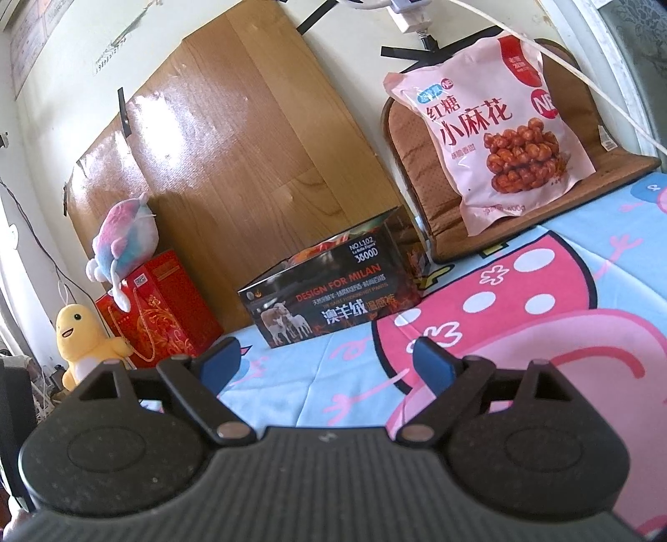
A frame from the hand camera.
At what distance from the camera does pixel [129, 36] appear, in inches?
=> 17.9 in.
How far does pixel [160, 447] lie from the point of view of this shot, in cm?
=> 4.8 cm.
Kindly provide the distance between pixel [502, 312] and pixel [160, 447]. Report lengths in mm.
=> 220 mm.
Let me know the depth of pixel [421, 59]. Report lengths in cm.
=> 38.0 cm.
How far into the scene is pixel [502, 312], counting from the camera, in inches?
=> 7.8 in.
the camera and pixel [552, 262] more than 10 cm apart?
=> Yes.
